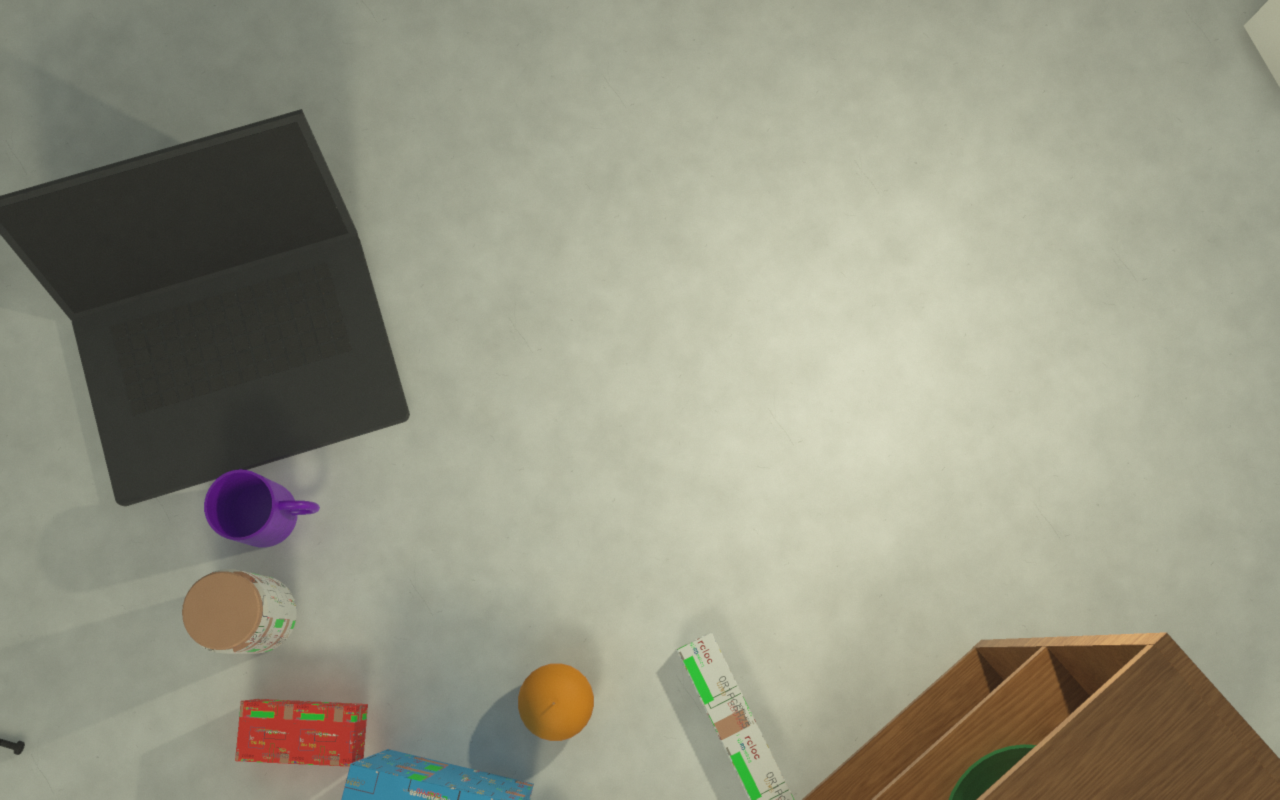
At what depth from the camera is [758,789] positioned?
152.0 centimetres

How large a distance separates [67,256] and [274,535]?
38.7 centimetres

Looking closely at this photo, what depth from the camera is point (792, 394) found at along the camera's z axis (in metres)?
1.639

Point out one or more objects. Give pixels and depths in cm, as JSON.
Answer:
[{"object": "jar", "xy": [238, 612], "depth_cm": 143.7}, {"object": "laptop", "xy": [212, 304], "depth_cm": 164.0}]

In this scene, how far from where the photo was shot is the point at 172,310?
1.639 meters

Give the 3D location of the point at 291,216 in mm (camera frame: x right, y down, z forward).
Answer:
(-401, -211, 1597)

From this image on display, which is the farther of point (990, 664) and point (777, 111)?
point (777, 111)

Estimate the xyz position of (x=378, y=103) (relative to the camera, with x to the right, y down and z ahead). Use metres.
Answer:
(-0.320, -0.363, 1.700)

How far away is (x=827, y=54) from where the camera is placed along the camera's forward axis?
5.629 ft

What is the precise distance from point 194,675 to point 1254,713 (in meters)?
1.203

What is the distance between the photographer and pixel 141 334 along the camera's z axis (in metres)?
1.633

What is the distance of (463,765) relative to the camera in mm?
1560

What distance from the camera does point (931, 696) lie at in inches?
61.58

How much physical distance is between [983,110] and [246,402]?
3.130ft

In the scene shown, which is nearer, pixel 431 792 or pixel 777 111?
pixel 431 792

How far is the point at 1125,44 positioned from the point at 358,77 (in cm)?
94.8

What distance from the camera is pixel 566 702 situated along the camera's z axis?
1499 millimetres

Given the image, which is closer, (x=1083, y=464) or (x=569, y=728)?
(x=569, y=728)
